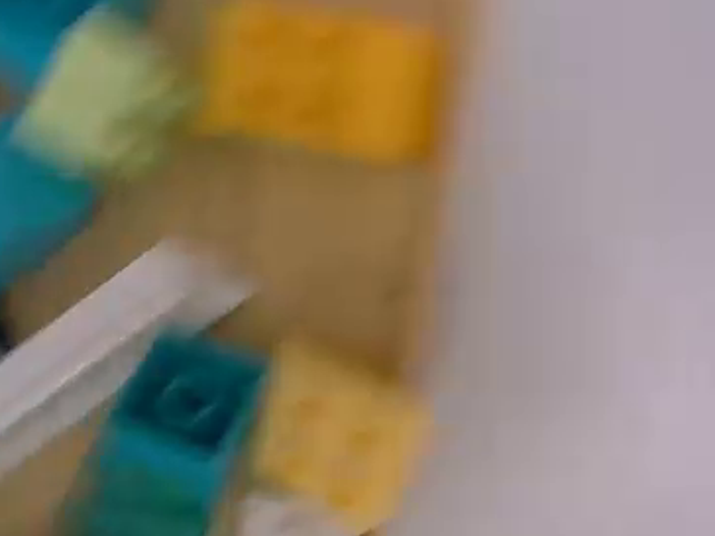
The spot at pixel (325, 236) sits 22 cm from the camera.
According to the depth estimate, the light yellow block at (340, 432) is 19 cm from the camera.
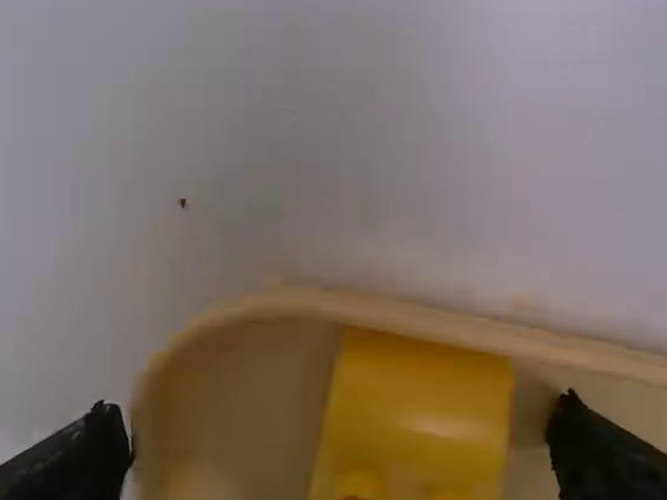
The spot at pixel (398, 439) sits 8 cm from the camera.
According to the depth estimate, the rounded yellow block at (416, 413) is 8 cm from the camera.
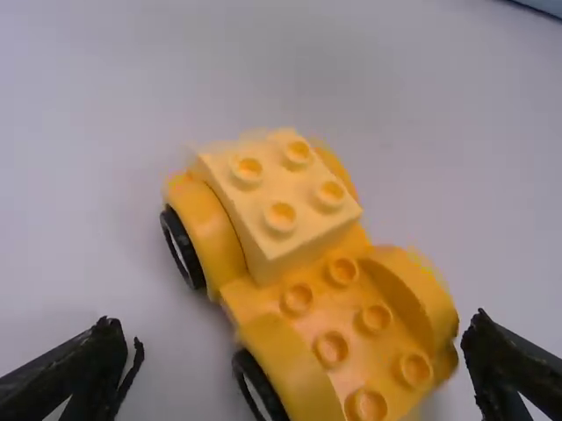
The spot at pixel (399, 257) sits 10 cm from the camera.
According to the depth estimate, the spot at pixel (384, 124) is 18 cm from the camera.
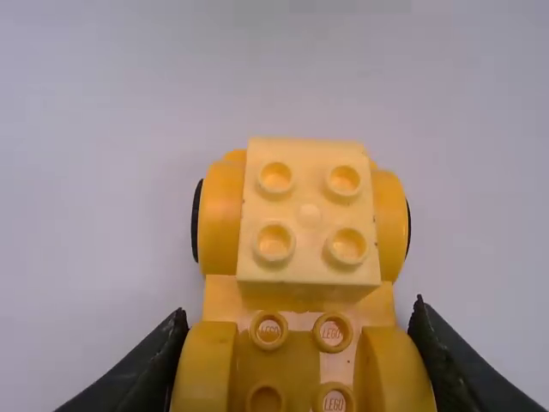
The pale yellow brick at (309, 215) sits 7 cm from the camera.
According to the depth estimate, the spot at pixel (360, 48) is 16 cm from the camera.
